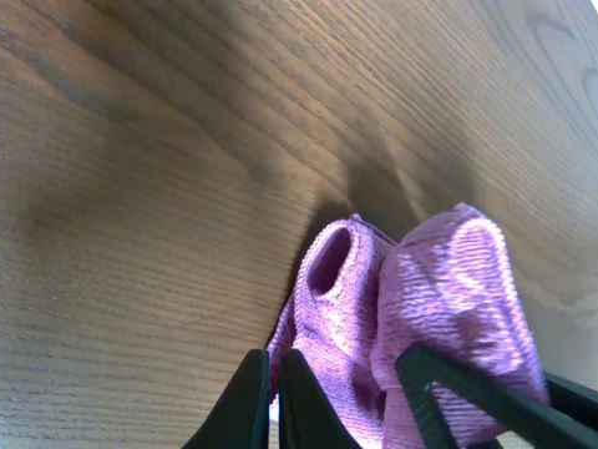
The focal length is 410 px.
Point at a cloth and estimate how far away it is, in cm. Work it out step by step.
Position in the image: (371, 304)
Endpoints: (268, 344), (524, 317)
Size in pixels = √((524 − 268)² + (344 − 317)²) = 257 px
True size ≈ 11.3 cm
Depth = focal length × true size / size in pixels = 410 × 11.3 / 257 = 18.0 cm
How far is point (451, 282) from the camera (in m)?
0.157
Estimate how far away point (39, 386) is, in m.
0.146
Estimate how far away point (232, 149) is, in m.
0.190
